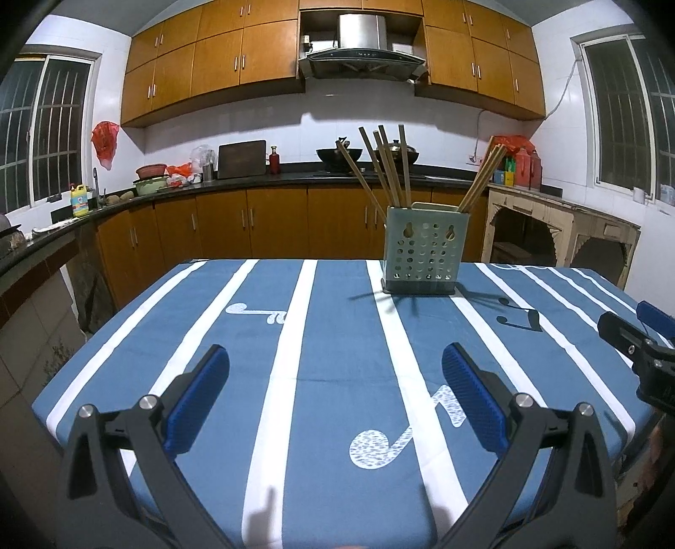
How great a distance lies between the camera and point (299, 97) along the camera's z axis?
1.71 meters

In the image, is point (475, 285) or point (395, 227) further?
point (475, 285)

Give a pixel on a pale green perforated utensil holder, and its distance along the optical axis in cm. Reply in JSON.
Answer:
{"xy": [425, 249], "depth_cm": 39.1}

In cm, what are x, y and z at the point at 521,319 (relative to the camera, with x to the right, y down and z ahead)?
(29.7, 7.1, 33.6)

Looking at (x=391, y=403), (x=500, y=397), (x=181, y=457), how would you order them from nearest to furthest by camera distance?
(x=500, y=397), (x=181, y=457), (x=391, y=403)

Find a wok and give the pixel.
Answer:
(339, 154)

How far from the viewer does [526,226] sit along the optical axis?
1.49 meters

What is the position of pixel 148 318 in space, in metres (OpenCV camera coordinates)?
(-0.301, 0.068, 0.331)

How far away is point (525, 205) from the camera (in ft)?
3.40

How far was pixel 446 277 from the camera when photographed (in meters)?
0.41

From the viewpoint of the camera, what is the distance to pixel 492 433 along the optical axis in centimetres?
6.3

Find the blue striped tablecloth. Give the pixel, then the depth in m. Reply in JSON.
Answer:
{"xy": [338, 338], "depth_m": 0.318}

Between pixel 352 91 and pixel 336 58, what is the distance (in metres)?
0.47

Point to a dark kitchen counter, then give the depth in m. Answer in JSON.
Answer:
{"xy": [253, 179], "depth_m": 1.606}

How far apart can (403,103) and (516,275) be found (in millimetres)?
1851

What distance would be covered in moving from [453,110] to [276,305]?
2.23m

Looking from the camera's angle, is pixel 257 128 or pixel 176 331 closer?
pixel 176 331

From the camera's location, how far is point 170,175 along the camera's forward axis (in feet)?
5.88

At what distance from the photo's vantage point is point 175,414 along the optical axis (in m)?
0.06

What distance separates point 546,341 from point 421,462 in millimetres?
272

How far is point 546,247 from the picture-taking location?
125.5 cm
